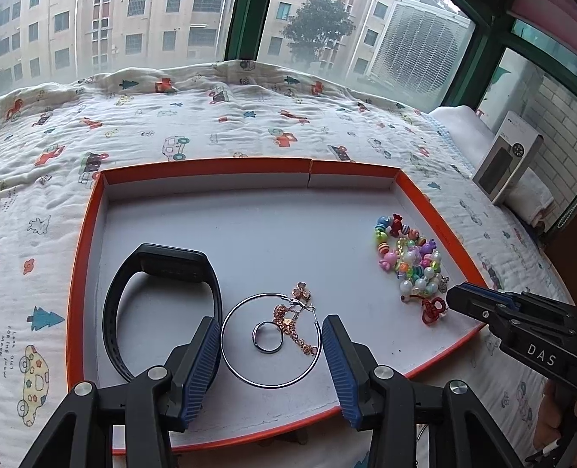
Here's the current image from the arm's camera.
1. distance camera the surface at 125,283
13.1 cm
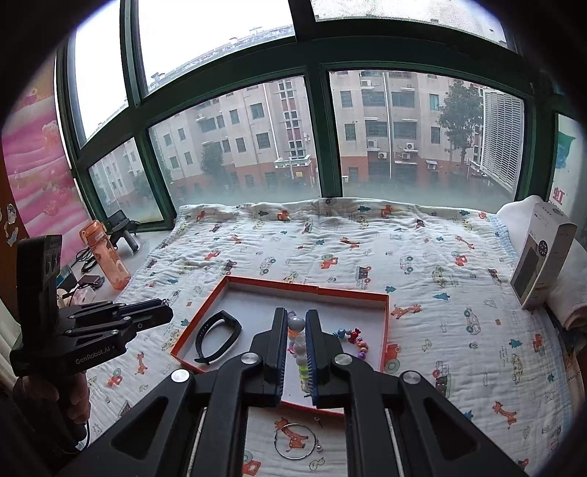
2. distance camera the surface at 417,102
38.3 cm
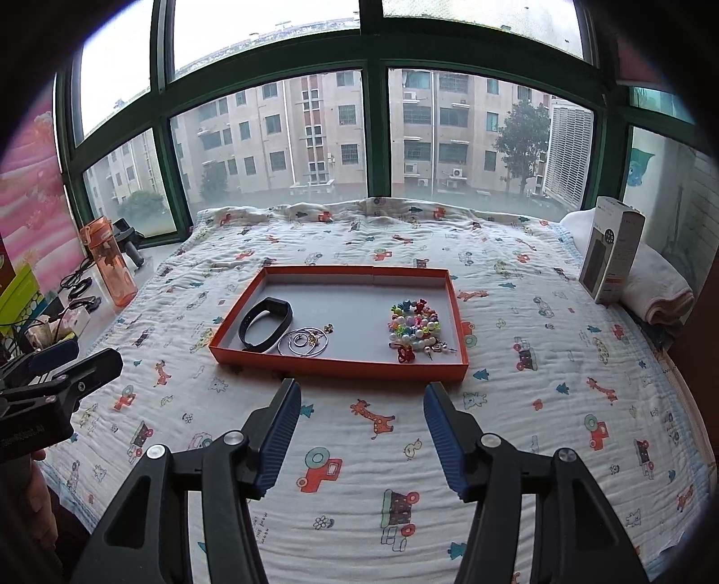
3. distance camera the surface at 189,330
36.8 cm
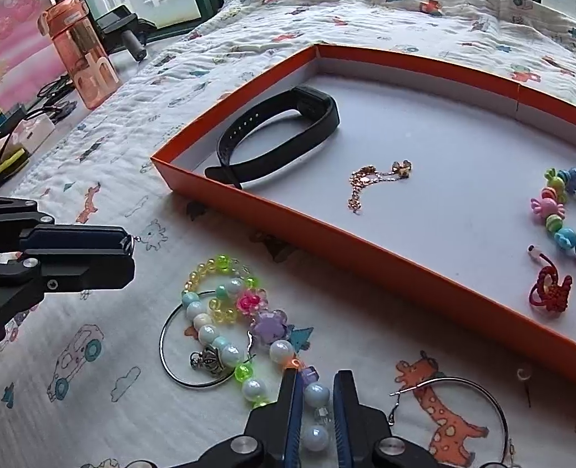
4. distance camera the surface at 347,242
13.2 cm
